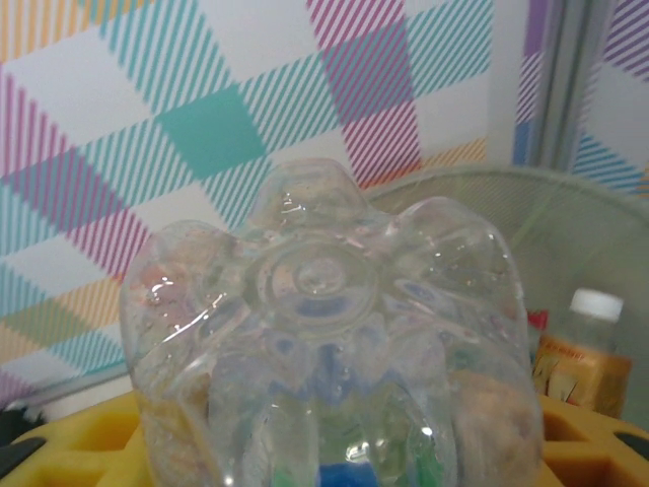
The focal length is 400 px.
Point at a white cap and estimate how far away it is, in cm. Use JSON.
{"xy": [593, 303], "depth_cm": 28.2}
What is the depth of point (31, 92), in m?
0.35
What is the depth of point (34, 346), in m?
0.59
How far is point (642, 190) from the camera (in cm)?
42.0
